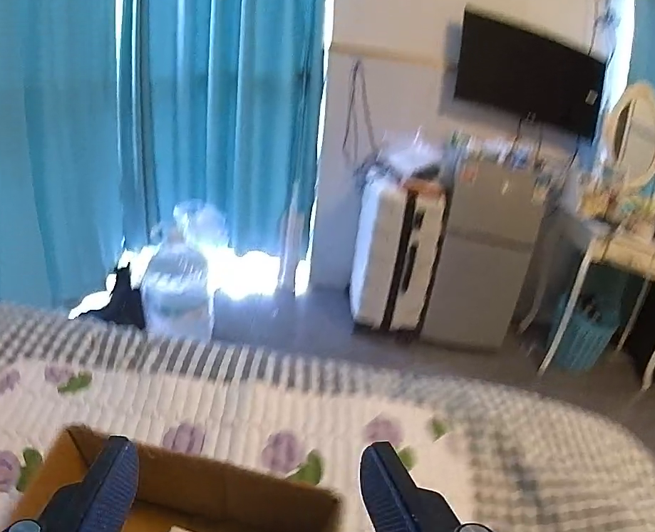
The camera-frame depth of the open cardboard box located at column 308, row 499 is 0.9 ft.
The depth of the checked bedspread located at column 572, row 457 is 1.4 ft.
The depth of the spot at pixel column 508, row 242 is 5.5 ft.
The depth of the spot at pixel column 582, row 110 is 5.6 ft.
